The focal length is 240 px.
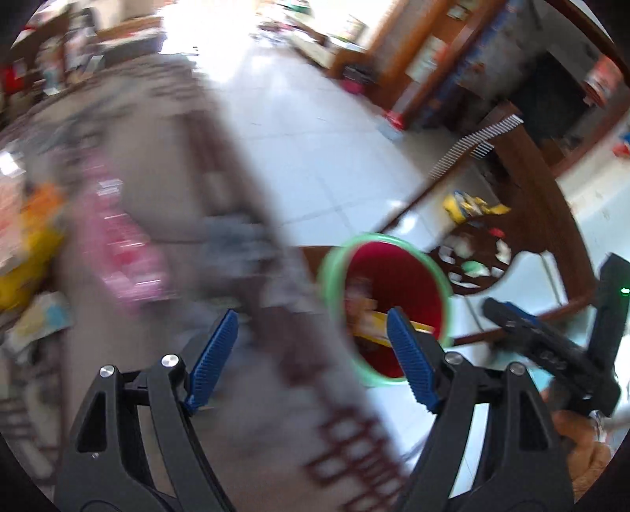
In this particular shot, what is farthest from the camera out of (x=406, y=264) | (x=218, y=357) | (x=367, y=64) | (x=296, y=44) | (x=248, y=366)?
(x=296, y=44)

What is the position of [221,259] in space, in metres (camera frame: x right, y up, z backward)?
(-0.084, -0.011, -0.210)

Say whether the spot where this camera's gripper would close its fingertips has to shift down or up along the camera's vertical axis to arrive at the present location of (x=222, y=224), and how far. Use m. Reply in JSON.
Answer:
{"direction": "up", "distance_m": 0.057}

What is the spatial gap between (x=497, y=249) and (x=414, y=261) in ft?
0.629

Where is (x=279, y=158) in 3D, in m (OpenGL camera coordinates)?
(-0.191, 0.506, -1.317)

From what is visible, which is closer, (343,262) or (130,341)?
(130,341)

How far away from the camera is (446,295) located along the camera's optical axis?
1.272 ft

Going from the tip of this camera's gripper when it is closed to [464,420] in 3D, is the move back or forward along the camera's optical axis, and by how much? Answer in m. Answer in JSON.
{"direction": "back", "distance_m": 0.087}

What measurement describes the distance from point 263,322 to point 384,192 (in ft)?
4.773

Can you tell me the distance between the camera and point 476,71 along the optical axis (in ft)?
4.831

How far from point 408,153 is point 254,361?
80.65 inches

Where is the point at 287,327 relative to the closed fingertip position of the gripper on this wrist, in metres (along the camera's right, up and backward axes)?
(-0.022, -0.036, -0.074)

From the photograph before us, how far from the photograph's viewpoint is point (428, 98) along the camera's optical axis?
1.655 metres

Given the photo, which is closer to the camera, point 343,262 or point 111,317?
point 111,317

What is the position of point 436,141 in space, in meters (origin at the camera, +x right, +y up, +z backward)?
(1.332, 1.137, -2.188)

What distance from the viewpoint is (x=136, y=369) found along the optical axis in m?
0.143

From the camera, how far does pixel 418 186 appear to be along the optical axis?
1668 millimetres

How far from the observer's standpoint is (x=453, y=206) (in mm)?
1609

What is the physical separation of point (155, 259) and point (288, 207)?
3.455ft

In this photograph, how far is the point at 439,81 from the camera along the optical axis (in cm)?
146.5

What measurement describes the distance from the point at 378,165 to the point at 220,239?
1586 millimetres

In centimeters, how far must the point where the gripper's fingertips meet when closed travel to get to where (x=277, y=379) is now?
9.8

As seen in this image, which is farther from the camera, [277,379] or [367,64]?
[367,64]

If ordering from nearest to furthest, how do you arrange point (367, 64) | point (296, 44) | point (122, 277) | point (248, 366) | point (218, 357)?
1. point (218, 357)
2. point (122, 277)
3. point (248, 366)
4. point (367, 64)
5. point (296, 44)

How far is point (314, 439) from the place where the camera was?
0.165 m

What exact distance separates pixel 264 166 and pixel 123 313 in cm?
121.3

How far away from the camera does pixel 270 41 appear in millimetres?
2154
